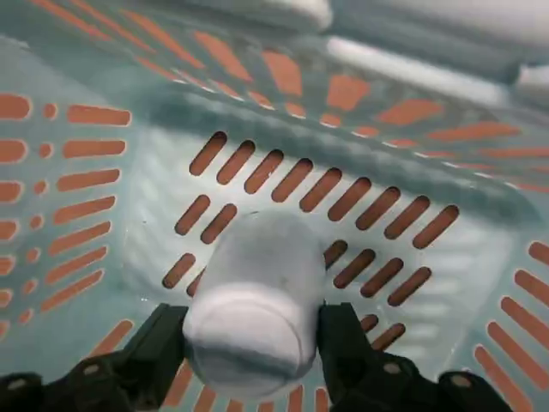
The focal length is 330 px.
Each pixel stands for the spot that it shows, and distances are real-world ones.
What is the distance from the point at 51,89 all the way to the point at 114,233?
0.105 metres

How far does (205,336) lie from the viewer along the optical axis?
0.391 ft

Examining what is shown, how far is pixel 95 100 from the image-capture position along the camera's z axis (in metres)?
0.160

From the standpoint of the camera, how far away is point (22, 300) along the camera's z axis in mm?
157

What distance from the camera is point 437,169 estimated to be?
193 millimetres

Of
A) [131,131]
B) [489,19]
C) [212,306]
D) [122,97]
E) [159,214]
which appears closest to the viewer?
[489,19]

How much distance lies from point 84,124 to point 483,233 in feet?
0.744

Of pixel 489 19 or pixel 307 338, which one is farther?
pixel 307 338

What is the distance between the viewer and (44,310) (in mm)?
172

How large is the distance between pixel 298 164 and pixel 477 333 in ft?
0.495

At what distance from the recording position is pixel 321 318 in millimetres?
129

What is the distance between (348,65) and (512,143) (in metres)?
0.054

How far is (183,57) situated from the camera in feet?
0.369

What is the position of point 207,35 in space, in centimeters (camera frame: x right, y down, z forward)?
(-1.6, -4.0, 7.5)

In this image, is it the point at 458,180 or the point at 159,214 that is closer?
the point at 458,180

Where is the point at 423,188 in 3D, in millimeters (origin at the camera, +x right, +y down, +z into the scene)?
(87, -13, 197)

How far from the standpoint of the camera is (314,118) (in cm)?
18.0

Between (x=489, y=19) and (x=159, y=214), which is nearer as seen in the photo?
(x=489, y=19)

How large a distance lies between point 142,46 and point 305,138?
0.108m

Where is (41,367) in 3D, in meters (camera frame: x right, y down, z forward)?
(-0.121, 0.081, 0.169)

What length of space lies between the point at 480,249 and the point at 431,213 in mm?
38

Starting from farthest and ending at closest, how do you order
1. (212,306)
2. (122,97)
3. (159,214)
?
(159,214) → (122,97) → (212,306)

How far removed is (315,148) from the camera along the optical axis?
199 mm
